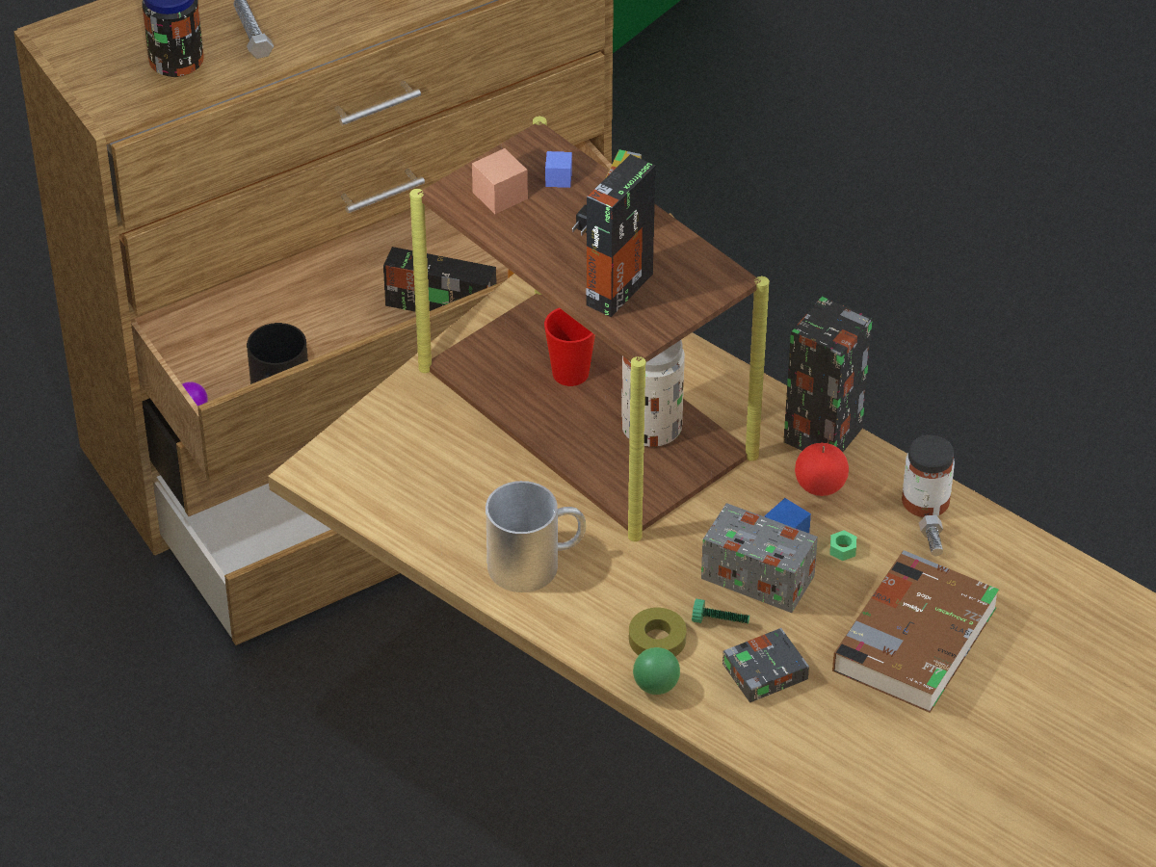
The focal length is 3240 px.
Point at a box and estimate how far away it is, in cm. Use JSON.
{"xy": [827, 376], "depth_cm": 405.4}
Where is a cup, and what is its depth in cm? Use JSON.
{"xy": [568, 348], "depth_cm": 417.8}
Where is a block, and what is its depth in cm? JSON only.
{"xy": [558, 169], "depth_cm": 404.1}
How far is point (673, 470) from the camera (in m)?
4.136
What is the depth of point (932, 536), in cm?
404.8
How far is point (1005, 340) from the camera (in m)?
5.336
